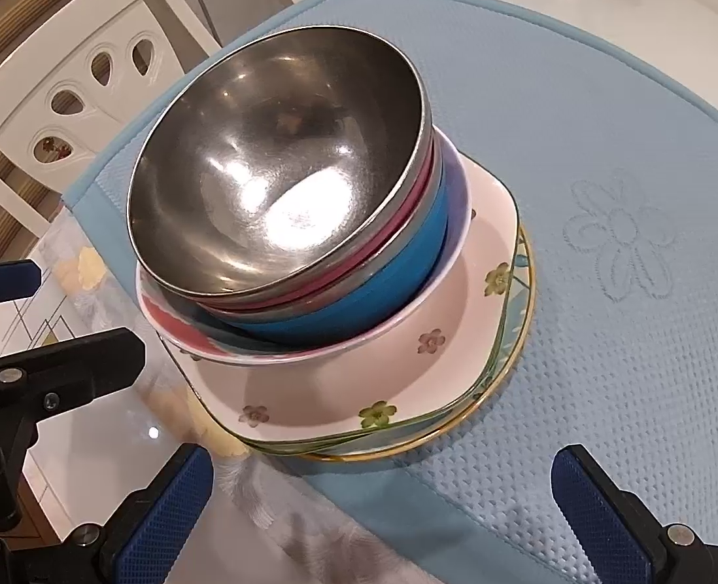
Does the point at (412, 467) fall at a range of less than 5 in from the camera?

No

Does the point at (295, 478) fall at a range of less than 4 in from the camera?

No

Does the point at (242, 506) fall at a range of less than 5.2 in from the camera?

No

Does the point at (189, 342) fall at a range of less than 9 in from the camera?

Yes

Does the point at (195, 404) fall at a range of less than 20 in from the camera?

Yes

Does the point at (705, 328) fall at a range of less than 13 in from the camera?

Yes

